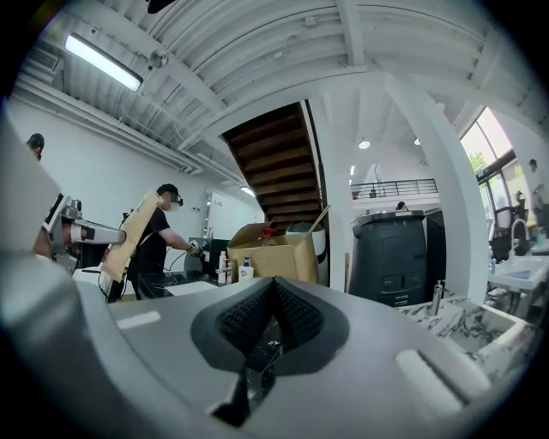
Checking: how far is the point at column 161, row 220 from my camera right now, in meters? No need to be exact. Reply in plain English.
=> The z-distance from the camera to the point at column 161, row 220 is 0.9 m.
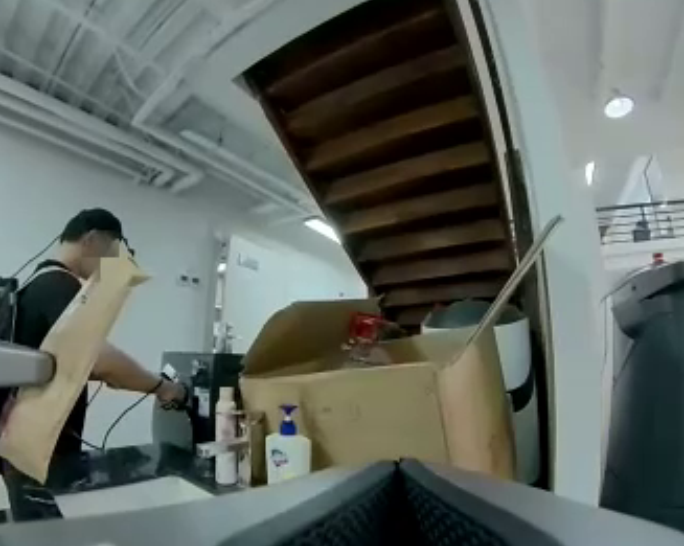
Checking: how far is the point at column 404, row 354 from my camera right now, in meters? No need to be exact. Reply in plain English.
=> The z-distance from the camera to the point at column 404, row 354 is 1.0 m.
